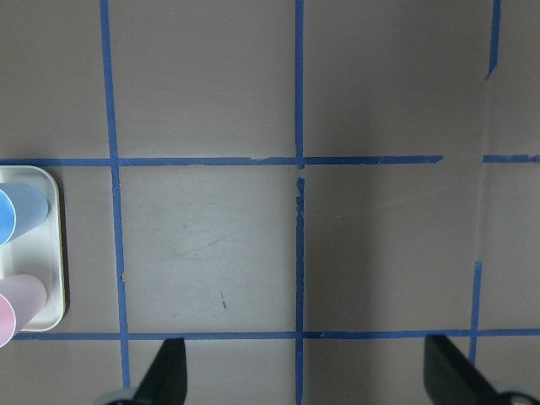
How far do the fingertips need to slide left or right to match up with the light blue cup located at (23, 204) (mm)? Left: 300mm.
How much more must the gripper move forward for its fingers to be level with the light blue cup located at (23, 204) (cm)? Approx. 28.9cm.
